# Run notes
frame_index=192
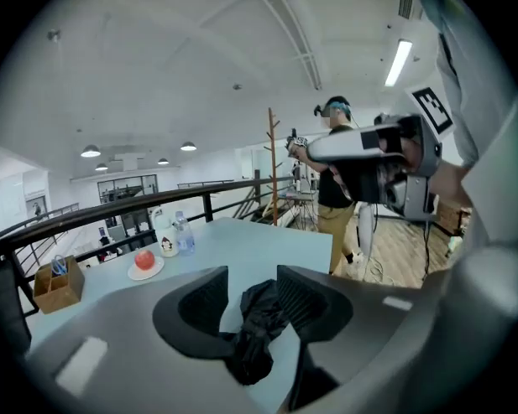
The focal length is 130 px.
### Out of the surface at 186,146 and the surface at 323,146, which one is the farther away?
the surface at 186,146

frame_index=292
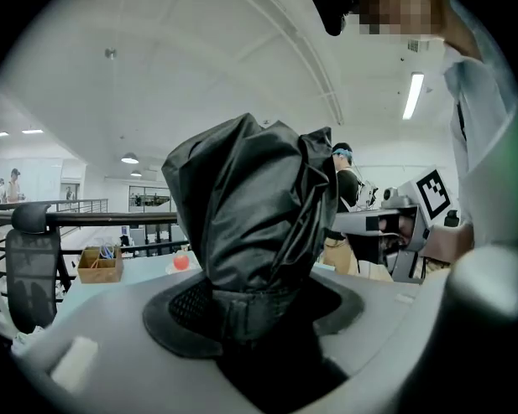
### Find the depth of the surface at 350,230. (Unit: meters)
0.15 meters

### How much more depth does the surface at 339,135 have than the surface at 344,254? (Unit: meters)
2.08 meters

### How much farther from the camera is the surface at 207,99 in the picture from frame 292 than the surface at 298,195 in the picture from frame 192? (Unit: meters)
0.41 meters

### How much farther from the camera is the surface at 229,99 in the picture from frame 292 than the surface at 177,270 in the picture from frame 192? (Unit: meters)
2.05 meters

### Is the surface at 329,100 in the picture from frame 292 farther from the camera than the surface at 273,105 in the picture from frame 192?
no

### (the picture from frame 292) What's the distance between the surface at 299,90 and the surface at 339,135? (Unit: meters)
1.72 meters

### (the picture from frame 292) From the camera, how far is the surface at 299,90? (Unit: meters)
2.08 meters

